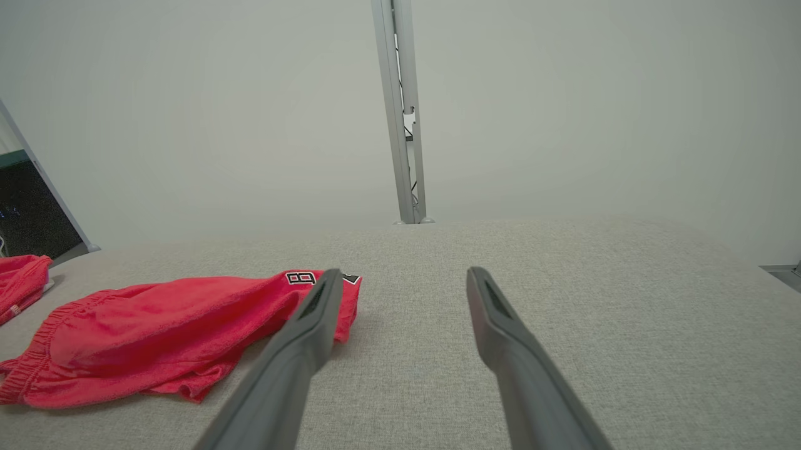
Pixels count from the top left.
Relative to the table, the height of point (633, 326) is 0.0 centimetres.
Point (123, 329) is 4.6 centimetres above the table.
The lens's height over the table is 19.1 centimetres.
